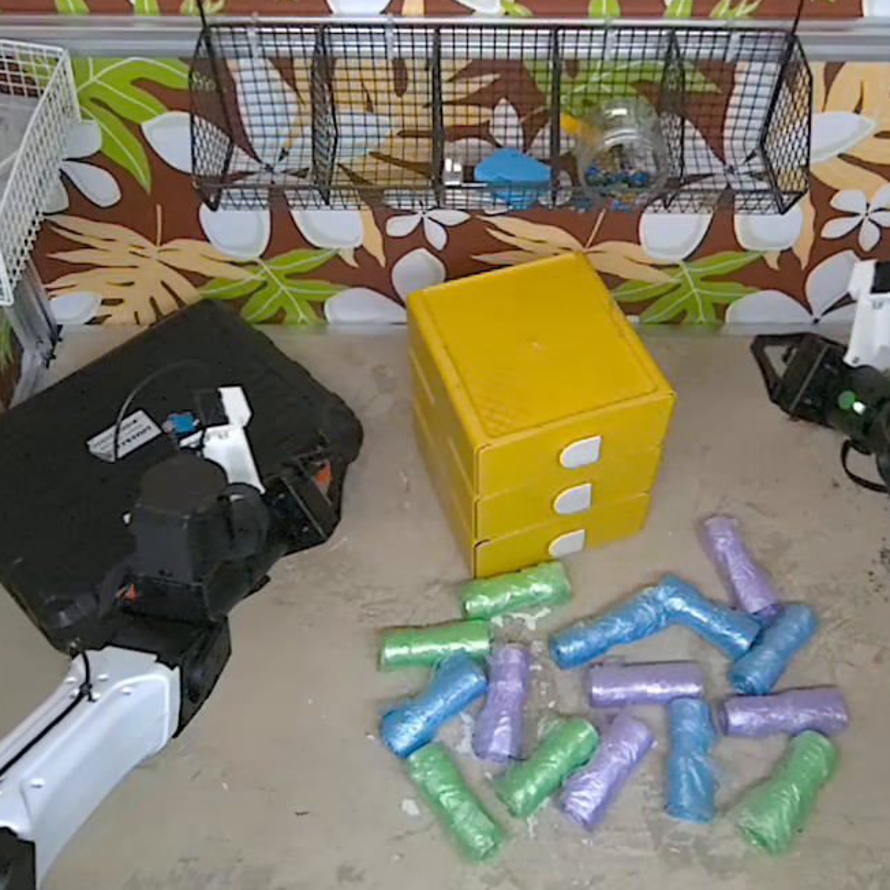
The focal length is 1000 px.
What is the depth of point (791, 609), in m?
0.968
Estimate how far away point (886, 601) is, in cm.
100.7
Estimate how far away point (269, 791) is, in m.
0.879
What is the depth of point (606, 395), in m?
0.879
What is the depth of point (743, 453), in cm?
112.6
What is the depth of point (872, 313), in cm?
81.3
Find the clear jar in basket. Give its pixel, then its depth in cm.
(623, 153), 99.6 cm
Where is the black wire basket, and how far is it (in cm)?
(381, 101), 99.4 cm
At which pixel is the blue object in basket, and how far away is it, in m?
(513, 176), 0.962 m
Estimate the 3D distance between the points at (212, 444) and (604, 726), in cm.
42.1
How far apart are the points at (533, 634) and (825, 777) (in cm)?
28.8
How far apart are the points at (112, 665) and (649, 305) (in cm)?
83.8
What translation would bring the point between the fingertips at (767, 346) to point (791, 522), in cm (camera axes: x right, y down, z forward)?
7.2, 17.3, 15.8
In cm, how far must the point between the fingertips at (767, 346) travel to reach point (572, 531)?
25.4
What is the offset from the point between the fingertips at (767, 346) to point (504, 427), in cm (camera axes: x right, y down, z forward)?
-24.0, 7.4, -4.8
